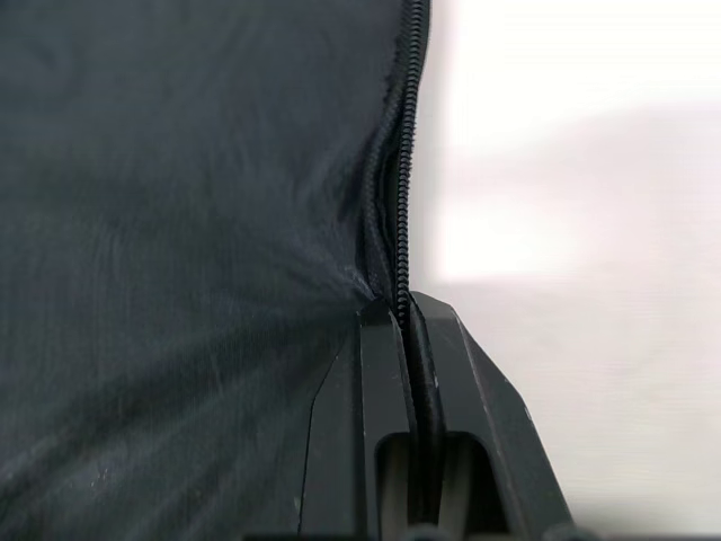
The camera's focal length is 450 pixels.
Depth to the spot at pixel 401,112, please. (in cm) About 11.2 centimeters
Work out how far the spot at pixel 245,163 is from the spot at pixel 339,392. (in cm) About 7.9 centimeters
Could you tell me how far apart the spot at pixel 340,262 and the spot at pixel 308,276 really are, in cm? About 0.9 centimeters
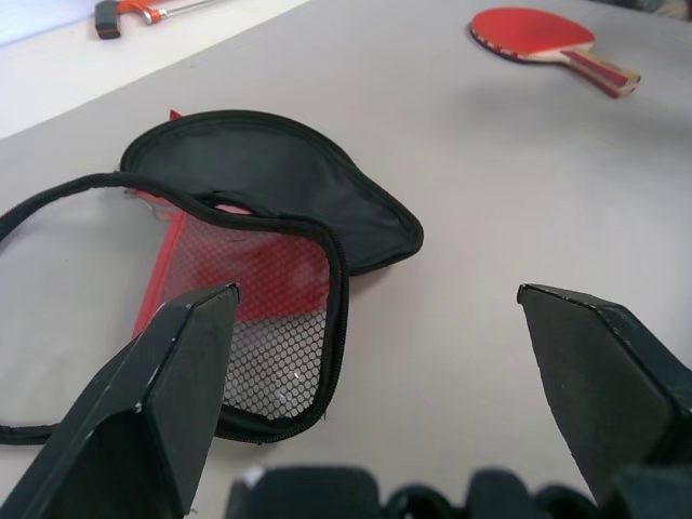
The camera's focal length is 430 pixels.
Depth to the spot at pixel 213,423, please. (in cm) About 8.3 centimeters
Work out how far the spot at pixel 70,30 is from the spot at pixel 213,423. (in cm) About 58.4 centimeters
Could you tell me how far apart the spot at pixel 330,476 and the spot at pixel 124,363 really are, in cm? About 3.6 centimeters
